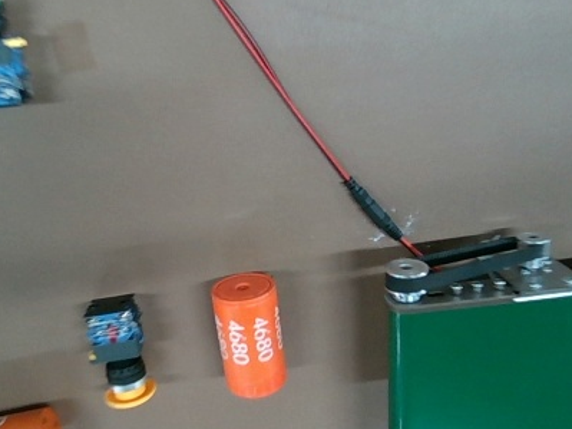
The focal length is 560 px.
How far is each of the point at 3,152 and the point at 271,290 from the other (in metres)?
0.203

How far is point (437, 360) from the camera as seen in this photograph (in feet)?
1.234

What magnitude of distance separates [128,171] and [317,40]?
0.152 metres

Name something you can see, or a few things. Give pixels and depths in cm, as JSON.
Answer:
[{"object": "long dark-green conveyor belt", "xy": [548, 380], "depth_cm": 39.0}]

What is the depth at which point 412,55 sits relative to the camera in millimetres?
376

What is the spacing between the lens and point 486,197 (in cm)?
41.6

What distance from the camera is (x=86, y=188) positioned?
0.376m

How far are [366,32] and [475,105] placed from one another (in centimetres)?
9.2

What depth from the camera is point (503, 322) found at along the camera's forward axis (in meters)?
0.371

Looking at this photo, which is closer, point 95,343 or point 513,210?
point 95,343

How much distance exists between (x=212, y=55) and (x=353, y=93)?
3.80 inches

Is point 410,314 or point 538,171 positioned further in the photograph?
point 538,171

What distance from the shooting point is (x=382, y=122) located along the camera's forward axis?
15.26 inches

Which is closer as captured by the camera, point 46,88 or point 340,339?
point 46,88

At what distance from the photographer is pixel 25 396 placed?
421 mm

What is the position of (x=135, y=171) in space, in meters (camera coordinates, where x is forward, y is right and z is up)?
(0.377, -0.103, 0.029)

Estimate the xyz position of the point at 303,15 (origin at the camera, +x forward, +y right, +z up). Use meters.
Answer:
(0.359, 0.010, 0.126)

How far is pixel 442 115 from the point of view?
392mm
